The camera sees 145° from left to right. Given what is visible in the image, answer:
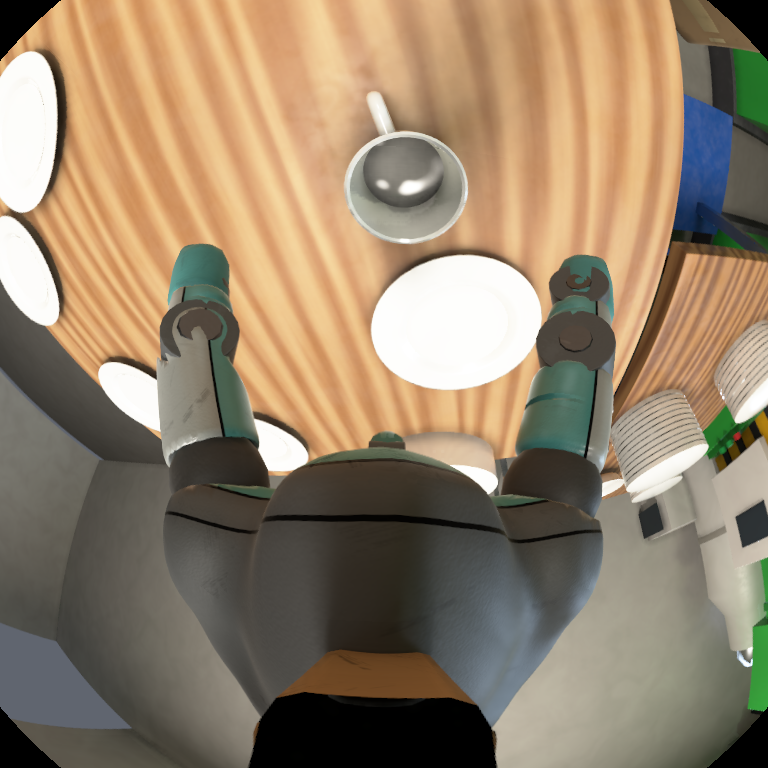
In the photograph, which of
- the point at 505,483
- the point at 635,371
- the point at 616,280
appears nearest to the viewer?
the point at 505,483

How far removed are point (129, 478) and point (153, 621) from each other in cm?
232.2

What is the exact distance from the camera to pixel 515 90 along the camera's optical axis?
157 millimetres

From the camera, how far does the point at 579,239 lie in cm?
26.4

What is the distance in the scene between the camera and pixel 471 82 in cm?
15.8

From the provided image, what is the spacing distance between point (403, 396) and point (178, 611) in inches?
137.65

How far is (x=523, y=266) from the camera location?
0.991 ft

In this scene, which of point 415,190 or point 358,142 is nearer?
point 358,142

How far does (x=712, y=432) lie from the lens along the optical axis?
3.036ft

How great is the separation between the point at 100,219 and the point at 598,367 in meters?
0.506

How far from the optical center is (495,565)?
31 mm

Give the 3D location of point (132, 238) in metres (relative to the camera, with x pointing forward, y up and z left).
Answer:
(0.263, 0.188, 0.325)

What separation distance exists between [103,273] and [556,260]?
2.039ft

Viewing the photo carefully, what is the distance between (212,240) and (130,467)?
5211 millimetres

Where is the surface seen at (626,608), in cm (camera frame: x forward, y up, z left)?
(125.2, -164.0, -177.1)

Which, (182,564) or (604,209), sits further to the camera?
(604,209)

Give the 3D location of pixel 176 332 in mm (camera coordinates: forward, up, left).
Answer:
(64, 13, 53)

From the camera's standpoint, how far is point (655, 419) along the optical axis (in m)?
0.600

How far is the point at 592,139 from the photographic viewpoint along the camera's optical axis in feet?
0.574

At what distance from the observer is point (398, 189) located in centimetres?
24.3

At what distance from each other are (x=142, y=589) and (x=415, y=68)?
441.3 centimetres

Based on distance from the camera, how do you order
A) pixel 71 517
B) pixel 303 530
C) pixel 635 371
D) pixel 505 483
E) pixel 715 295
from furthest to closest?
1. pixel 71 517
2. pixel 635 371
3. pixel 715 295
4. pixel 505 483
5. pixel 303 530
